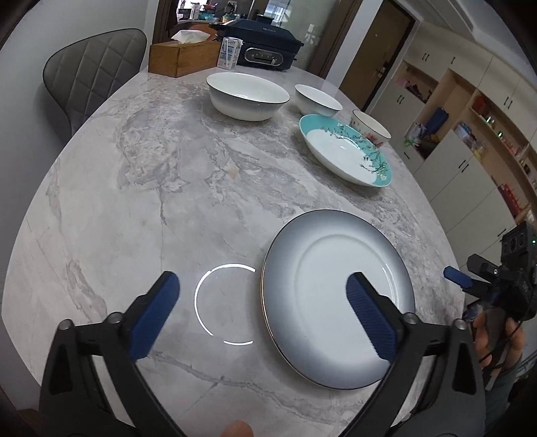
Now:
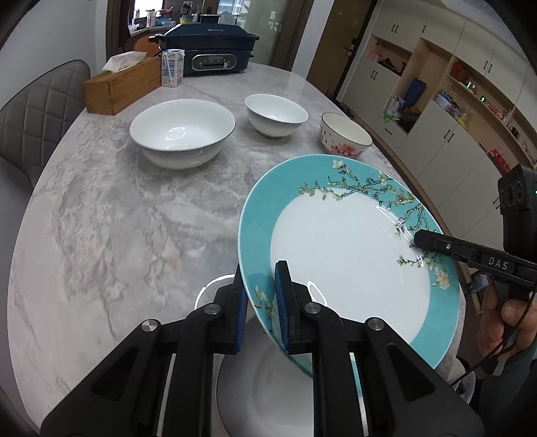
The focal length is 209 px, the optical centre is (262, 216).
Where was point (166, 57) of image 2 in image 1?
[227, 43]
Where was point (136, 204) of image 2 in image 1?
[203, 134]
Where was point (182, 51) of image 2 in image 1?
[241, 41]
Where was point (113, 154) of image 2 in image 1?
[179, 101]
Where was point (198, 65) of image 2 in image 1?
[250, 56]
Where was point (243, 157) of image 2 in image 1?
[289, 126]
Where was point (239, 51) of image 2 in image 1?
[286, 52]
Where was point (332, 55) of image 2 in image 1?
[363, 75]
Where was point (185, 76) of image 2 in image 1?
[237, 63]
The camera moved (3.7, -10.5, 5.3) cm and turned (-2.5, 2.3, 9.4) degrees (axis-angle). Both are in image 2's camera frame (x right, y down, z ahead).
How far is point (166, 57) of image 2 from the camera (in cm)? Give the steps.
Same point in image 1: (227, 43)
Lens distortion: too large to triangulate
Depth: about 37.2 cm
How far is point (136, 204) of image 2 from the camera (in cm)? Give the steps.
Same point in image 1: (203, 134)
Lens distortion: too large to triangulate
Depth: about 23.0 cm
